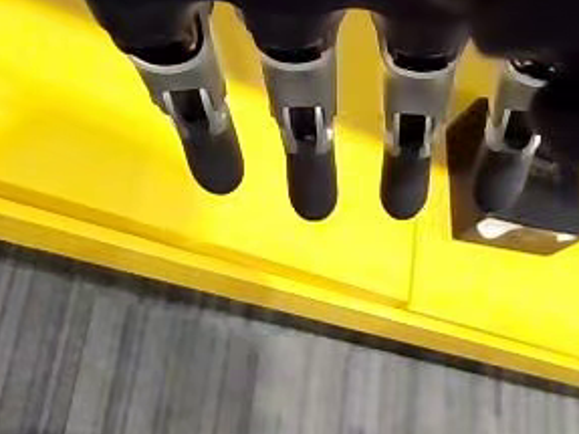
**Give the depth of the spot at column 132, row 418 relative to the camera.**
57.9 cm

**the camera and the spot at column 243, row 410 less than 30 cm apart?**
no

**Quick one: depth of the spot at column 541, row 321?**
48.5 cm

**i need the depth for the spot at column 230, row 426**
59.7 cm

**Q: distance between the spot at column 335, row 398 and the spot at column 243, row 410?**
9.5 cm

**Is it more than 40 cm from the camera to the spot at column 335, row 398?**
yes

